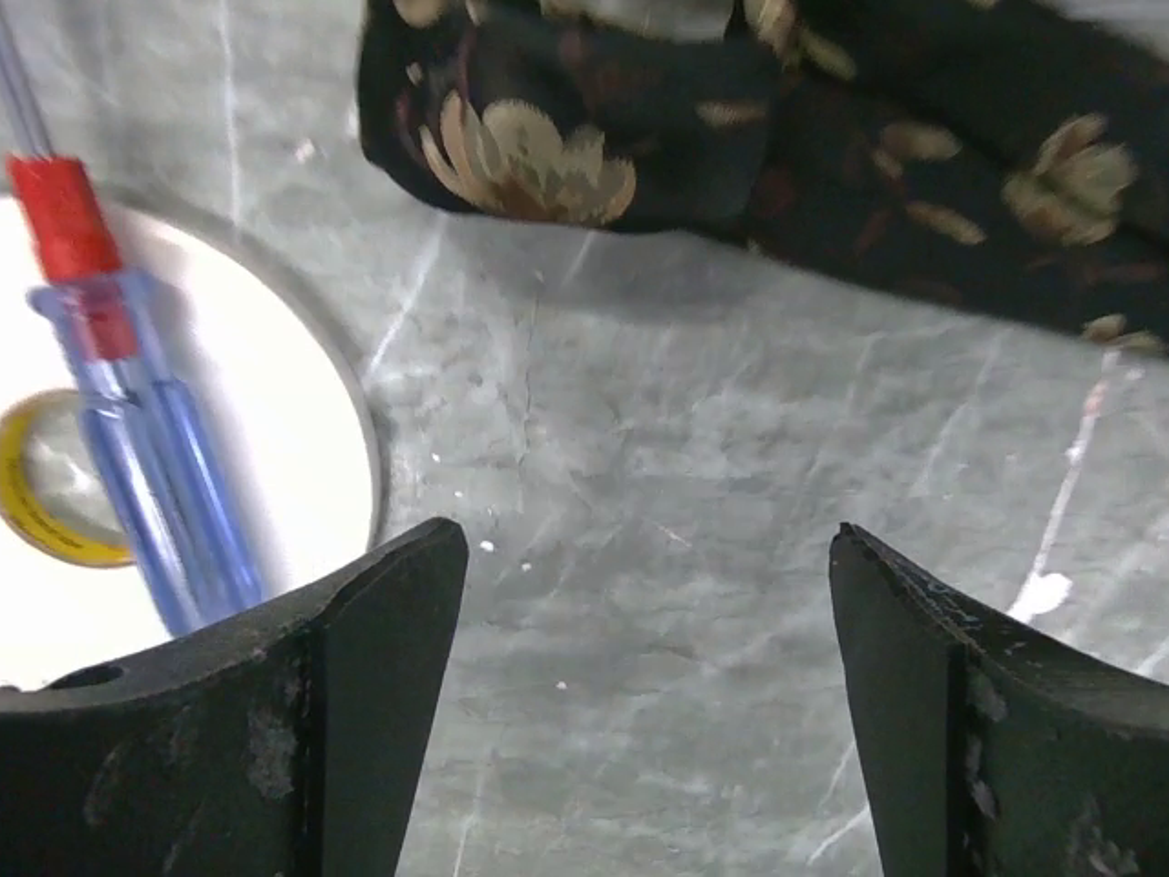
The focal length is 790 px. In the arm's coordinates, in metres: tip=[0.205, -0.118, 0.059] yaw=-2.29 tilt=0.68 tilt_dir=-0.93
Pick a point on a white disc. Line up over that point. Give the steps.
White disc: at (19, 616)
Going straight down, the gripper lands at: (618, 468)
Gap right in the image ≈ -0.139 m
Gap up in the image ≈ -0.030 m
Image right, in the arm's axes = (cos(yaw), sin(yaw)) = (cos(-2.29), sin(-2.29)) = (-0.659, -0.752)
Image up, in the arm's axes = (-sin(yaw), cos(yaw)) = (0.752, -0.659)
Move = gap right × image right + gap up × image up = -0.139 × (-0.659, -0.752) + (-0.030) × (0.752, -0.659) = (0.069, 0.124) m
Target = tip + move = (0.205, -0.118) + (0.069, 0.124) = (0.274, 0.006) m
Length of the move = √(0.069² + 0.124²) = 0.142 m
Lined up to begin with (within 0.02 m)? 0.142 ≥ 0.02, so no
